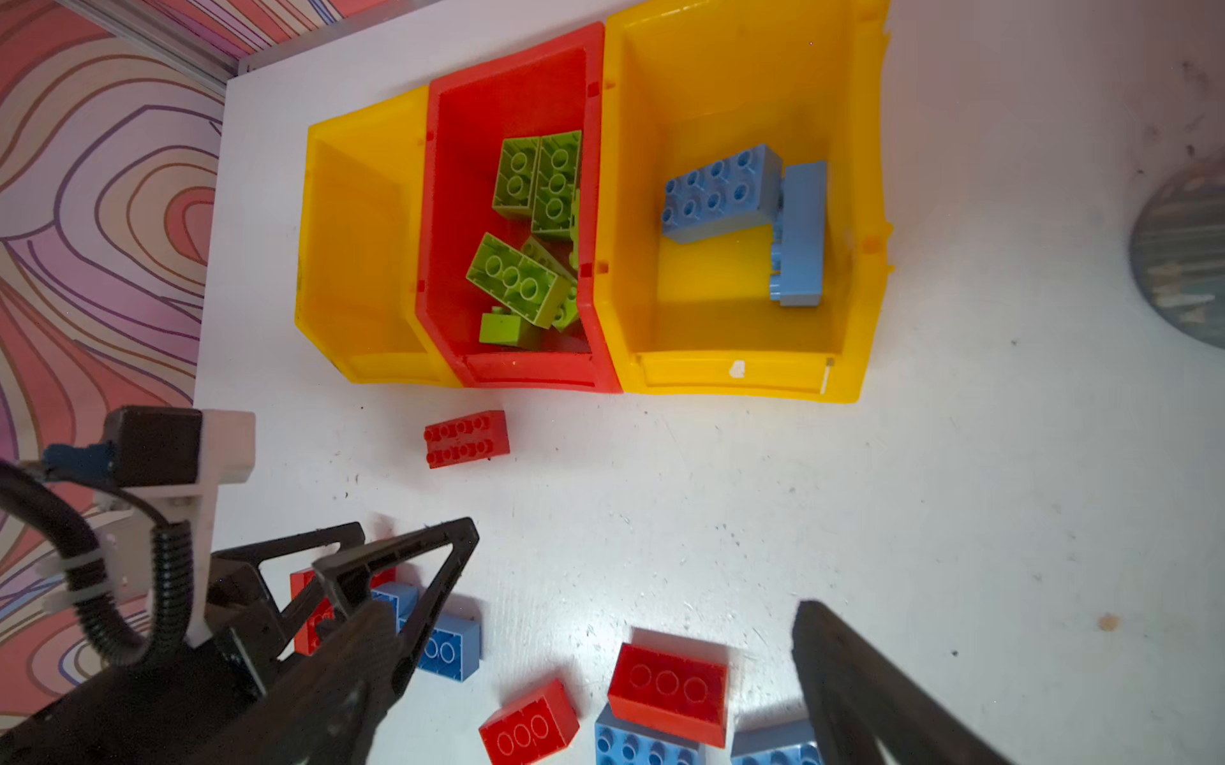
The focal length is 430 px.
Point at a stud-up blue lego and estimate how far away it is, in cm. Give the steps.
Pixel: (721, 200)
Opposite edges: (664, 208), (781, 181)
Span in pixels = sqrt((781 - 664)^2 + (208 - 181)^2) = 120 px
True span ≈ 6.4 cm
Distance = focal length * true span / span in pixels = 430 * 6.4 / 120 = 22.9 cm
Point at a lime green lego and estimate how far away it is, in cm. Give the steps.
Pixel: (504, 272)
Opposite edges: (503, 303), (530, 259)
Span in pixels = sqrt((530 - 503)^2 + (303 - 259)^2) = 52 px
True span ≈ 3.1 cm
Distance = focal length * true span / span in pixels = 430 * 3.1 / 52 = 25.6 cm
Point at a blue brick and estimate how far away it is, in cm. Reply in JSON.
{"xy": [797, 256], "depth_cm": 21.6}
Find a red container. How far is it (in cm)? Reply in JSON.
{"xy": [538, 91], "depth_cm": 26.1}
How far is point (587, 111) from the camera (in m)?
0.222
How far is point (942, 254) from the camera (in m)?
0.220
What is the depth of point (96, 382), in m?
0.498
